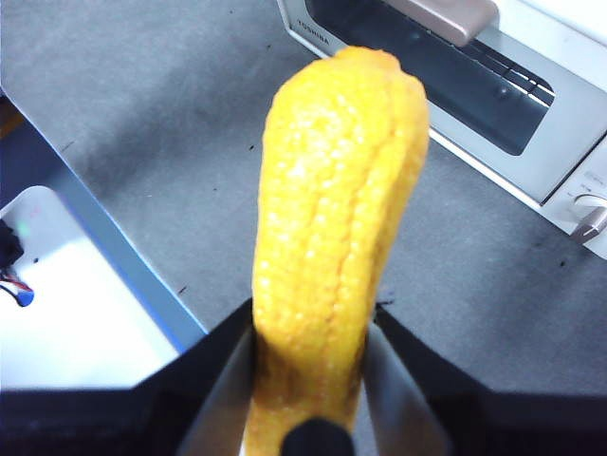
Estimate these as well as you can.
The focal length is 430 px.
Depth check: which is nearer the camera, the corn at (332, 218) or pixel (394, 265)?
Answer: The corn at (332, 218)
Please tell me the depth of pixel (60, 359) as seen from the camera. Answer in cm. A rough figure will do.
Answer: 40 cm
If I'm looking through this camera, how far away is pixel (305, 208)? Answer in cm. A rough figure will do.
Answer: 9 cm
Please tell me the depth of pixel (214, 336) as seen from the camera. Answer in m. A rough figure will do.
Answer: 0.10 m
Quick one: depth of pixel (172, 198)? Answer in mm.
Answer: 433 mm
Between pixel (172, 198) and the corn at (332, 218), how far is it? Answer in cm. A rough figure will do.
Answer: 37 cm
